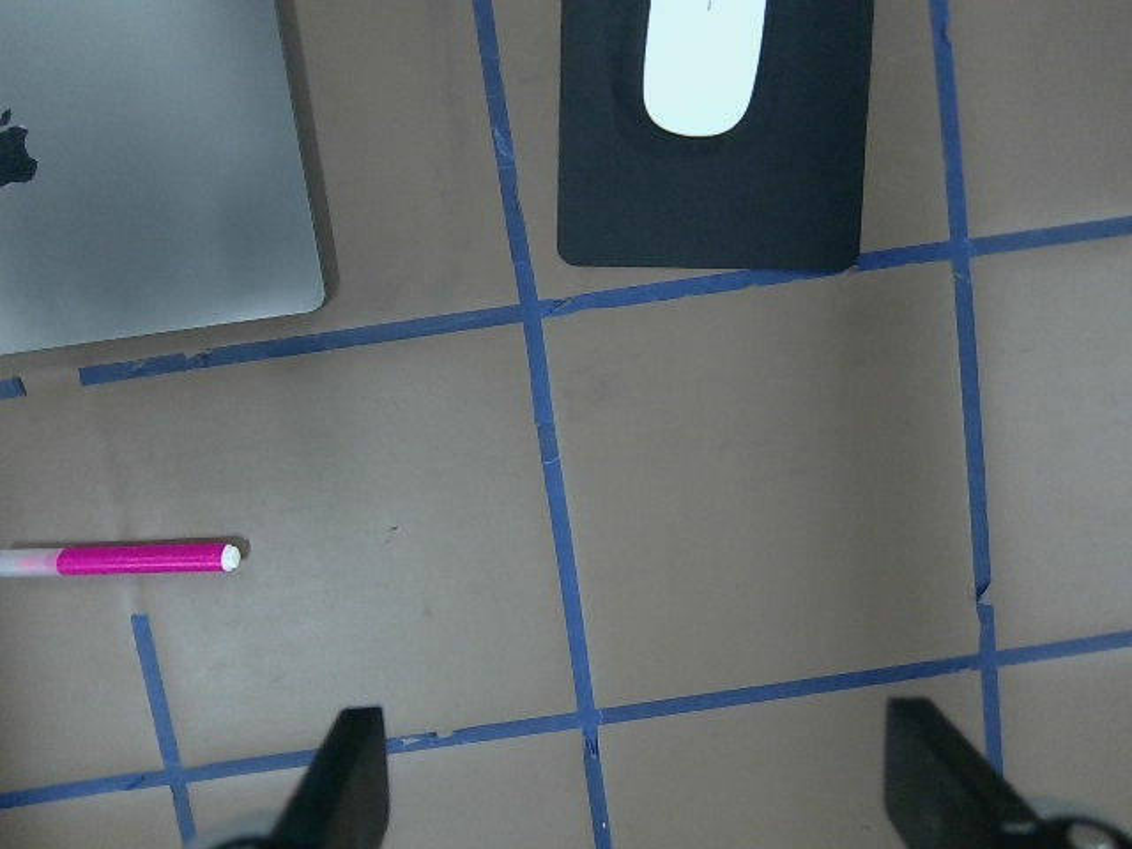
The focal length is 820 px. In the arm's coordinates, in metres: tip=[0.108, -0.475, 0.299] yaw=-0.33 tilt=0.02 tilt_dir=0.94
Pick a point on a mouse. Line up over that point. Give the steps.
Mouse: pixel (704, 69)
Spot straight below the gripper: (590, 486)
Gap right in the picture ≈ 0.062 m
Gap up in the picture ≈ 0.220 m
Picture right, in the arm's axes = (cos(yaw), sin(yaw)) = (cos(-0.33), sin(-0.33)) = (0.946, -0.324)
Picture up, in the arm's axes = (-sin(yaw), cos(yaw)) = (0.324, 0.946)
Move = gap right × picture right + gap up × picture up = 0.062 × (0.946, -0.324) + 0.220 × (0.324, 0.946) = (0.130, 0.188) m
Goal = tip + move = (0.108, -0.475) + (0.130, 0.188) = (0.238, -0.287) m
Distance to move = √(0.130² + 0.188²) = 0.229 m
Lined up already (within 0.02 m)? 0.229 ≥ 0.02, so no
